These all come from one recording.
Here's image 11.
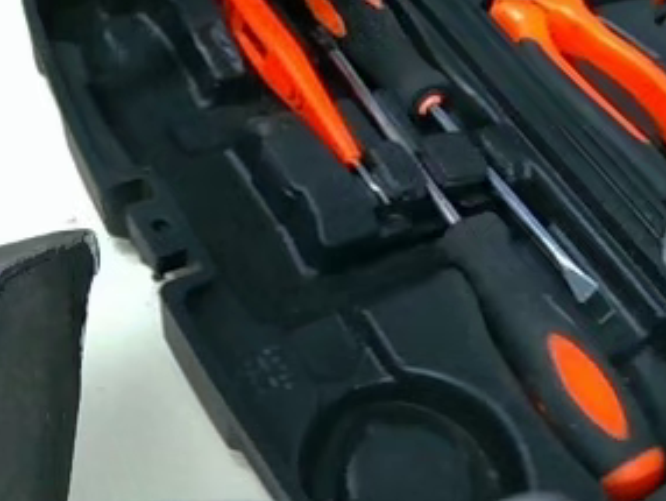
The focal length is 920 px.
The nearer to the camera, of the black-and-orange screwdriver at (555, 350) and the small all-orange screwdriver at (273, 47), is the black-and-orange screwdriver.
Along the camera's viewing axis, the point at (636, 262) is 28 cm out.
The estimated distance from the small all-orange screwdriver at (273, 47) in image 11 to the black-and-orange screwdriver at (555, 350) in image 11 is 13 cm.
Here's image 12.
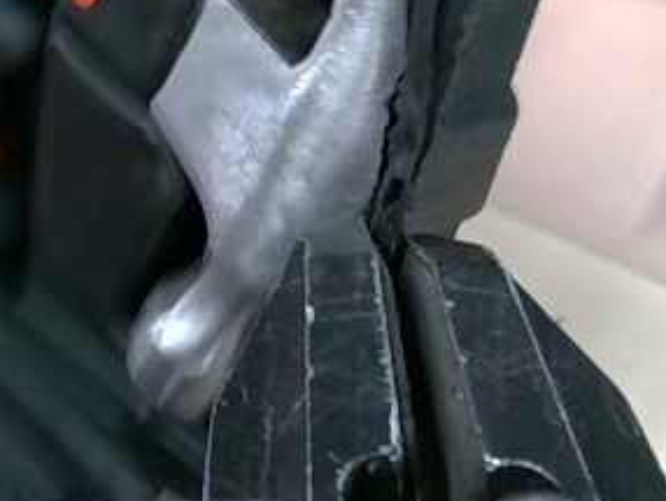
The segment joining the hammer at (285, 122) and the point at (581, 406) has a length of 5 cm.
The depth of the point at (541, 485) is 7 cm.
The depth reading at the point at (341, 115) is 11 cm.
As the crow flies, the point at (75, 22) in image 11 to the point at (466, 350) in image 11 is 17 cm.
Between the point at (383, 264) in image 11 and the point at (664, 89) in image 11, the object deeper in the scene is the point at (664, 89) in image 11.
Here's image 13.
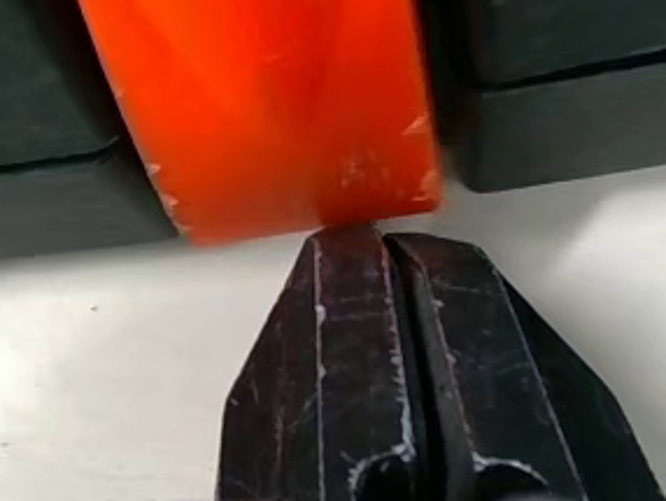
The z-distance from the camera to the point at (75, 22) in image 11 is 30 cm.
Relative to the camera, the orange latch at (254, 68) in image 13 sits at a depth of 8 cm.
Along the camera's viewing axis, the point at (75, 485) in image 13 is 10 cm out.
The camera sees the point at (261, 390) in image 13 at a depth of 9 cm.
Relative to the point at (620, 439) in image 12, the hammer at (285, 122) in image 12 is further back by 4 cm.
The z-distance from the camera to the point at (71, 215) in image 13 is 10 cm.
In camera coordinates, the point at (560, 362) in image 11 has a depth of 25 cm.
